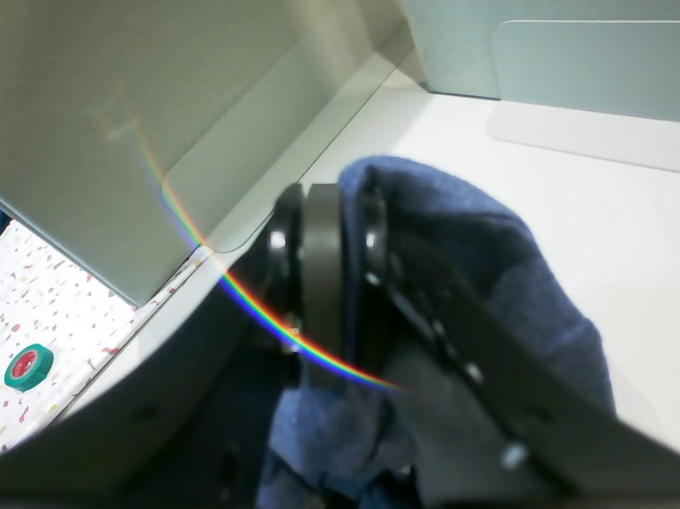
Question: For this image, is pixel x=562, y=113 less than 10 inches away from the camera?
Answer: nope

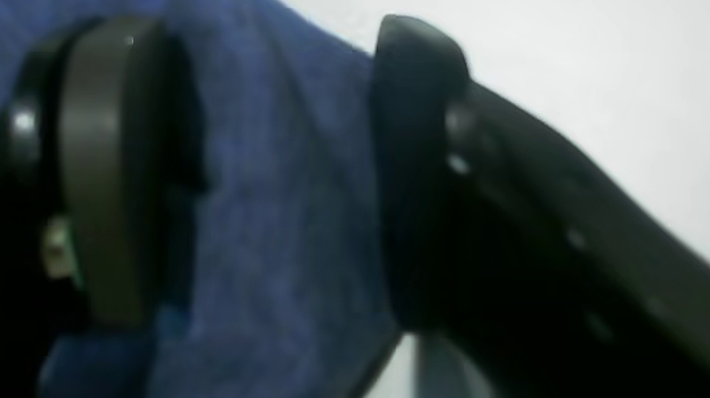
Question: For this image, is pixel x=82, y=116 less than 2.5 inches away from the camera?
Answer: nope

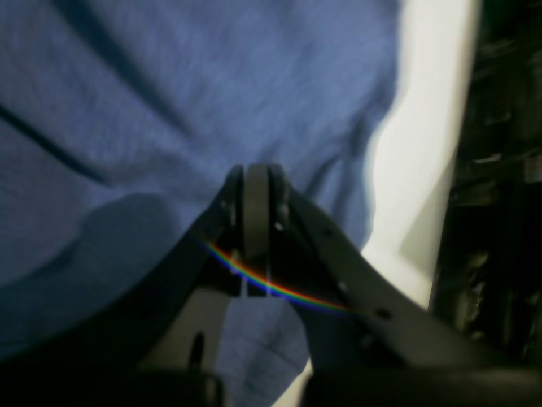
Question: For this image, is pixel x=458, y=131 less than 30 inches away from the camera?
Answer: yep

